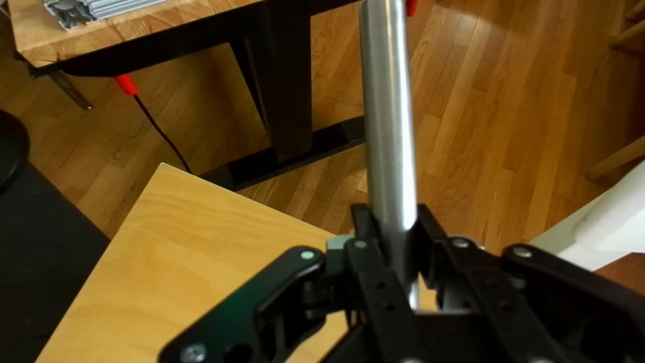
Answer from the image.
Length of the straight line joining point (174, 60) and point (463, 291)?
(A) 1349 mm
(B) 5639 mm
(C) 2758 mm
A

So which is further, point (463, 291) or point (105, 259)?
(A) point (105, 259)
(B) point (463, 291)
A

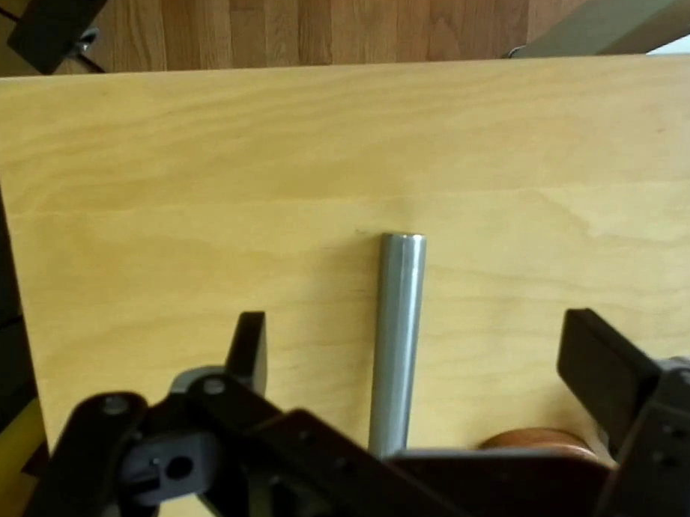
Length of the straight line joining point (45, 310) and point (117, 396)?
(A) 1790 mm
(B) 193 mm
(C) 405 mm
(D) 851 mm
B

